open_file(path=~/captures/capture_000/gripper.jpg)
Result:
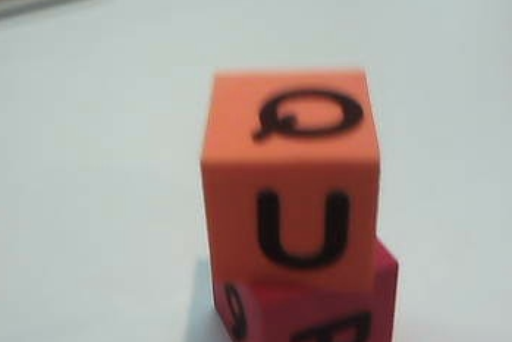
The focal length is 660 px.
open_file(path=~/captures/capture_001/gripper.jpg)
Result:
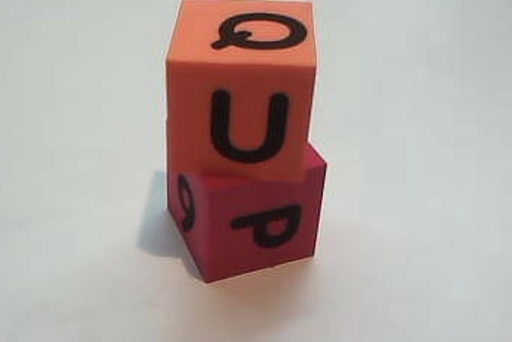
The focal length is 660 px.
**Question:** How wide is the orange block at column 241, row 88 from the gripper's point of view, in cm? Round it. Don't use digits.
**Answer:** Five centimetres.

